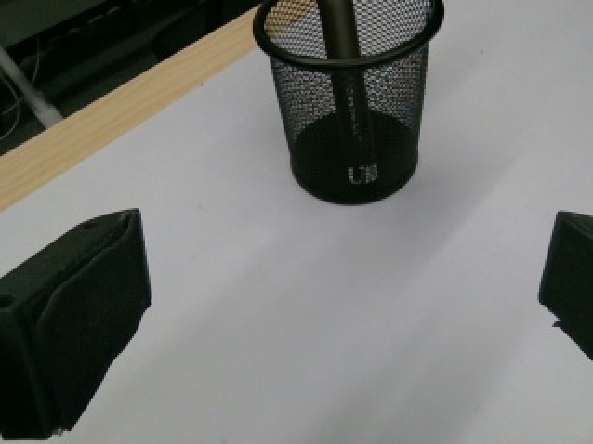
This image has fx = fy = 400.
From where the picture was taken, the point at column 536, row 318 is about 0.187 m away.
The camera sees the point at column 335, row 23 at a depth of 0.202 m.
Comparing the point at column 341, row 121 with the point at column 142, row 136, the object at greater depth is the point at column 142, row 136.
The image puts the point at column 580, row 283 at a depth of 0.078 m.
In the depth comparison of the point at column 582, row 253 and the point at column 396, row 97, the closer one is the point at column 582, row 253.
